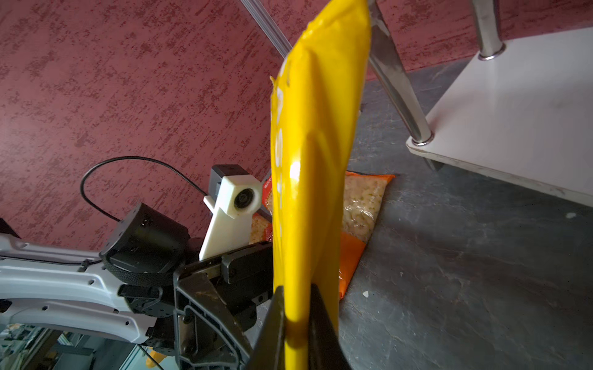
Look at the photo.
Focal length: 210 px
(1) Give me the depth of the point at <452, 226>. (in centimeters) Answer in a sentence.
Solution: From the lens, the point at <452, 226> is about 28.5 centimeters away.
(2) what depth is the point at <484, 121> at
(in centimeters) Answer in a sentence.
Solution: The distance from the camera to the point at <484, 121> is 26.6 centimeters.
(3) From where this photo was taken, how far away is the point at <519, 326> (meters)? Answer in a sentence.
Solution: The camera is separated from the point at <519, 326> by 0.204 meters.
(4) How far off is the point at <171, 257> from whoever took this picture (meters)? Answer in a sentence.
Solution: In camera coordinates, the point at <171, 257> has a depth of 0.226 meters.
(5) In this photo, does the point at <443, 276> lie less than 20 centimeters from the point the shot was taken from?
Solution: no
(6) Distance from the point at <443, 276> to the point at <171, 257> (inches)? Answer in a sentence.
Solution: A straight line from the point at <171, 257> to the point at <443, 276> would be 12.8 inches long.
